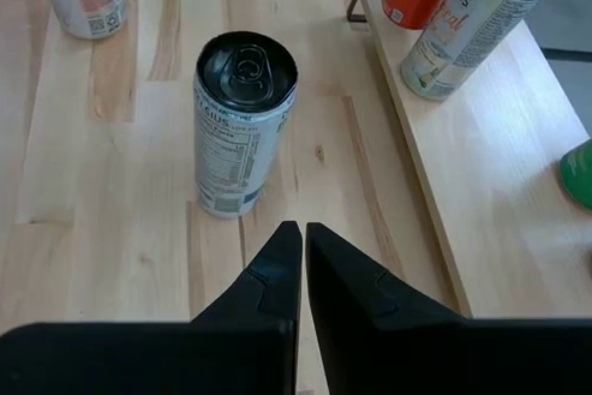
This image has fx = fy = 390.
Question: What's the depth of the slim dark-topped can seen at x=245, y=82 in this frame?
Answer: 20.5 cm

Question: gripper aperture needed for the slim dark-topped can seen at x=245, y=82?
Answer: 5.0 cm

